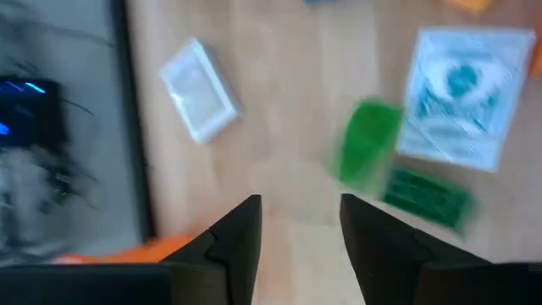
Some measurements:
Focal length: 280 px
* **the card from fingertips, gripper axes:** 12 cm right; 3 cm up; 10 cm forward
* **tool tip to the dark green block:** 14 cm
